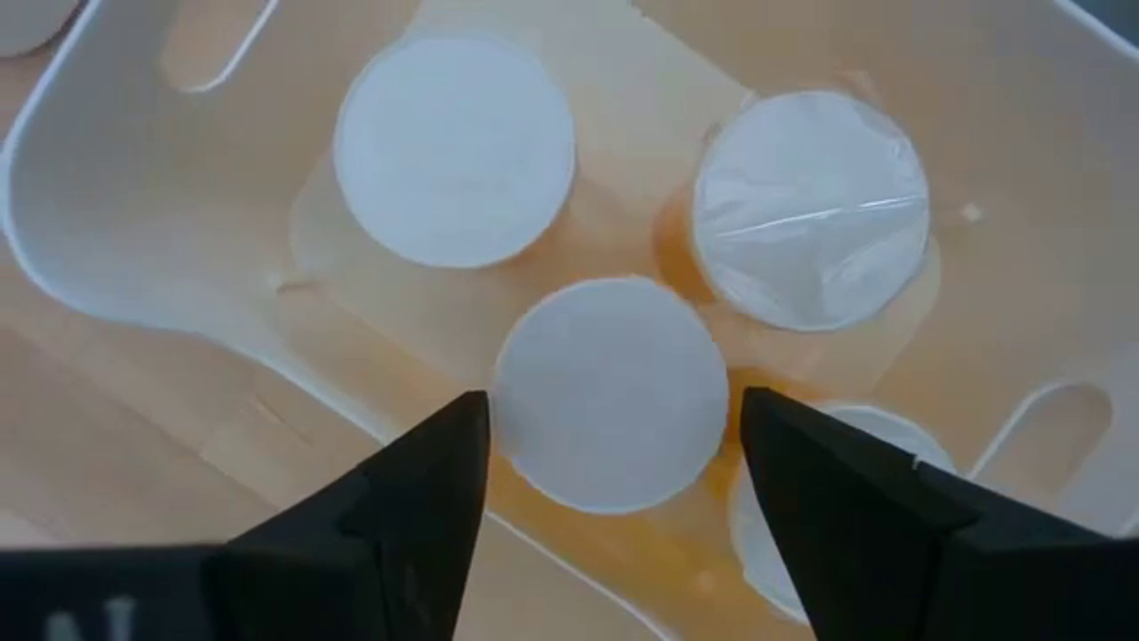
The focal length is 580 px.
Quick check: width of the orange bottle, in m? 0.042
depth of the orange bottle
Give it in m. 0.104
